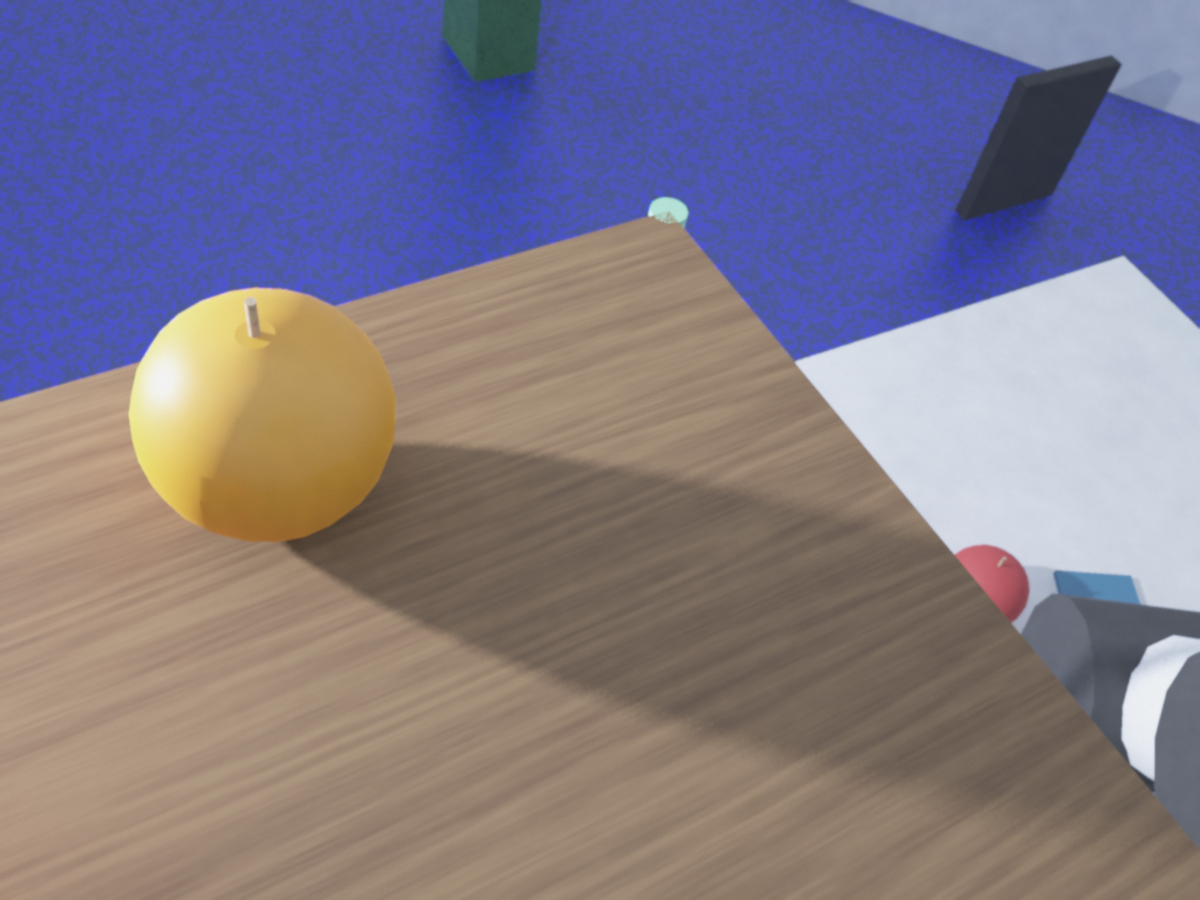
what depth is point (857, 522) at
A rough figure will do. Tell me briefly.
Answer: Along the camera's viewing axis, point (857, 522) is 32 cm out.
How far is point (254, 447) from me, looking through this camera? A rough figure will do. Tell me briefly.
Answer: From the lens, point (254, 447) is about 26 cm away.
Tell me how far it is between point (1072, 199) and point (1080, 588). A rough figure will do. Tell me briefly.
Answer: Measured point to point, point (1072, 199) and point (1080, 588) are 206 cm apart.
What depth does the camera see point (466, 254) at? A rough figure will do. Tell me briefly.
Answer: From where the picture was taken, point (466, 254) is about 239 cm away.
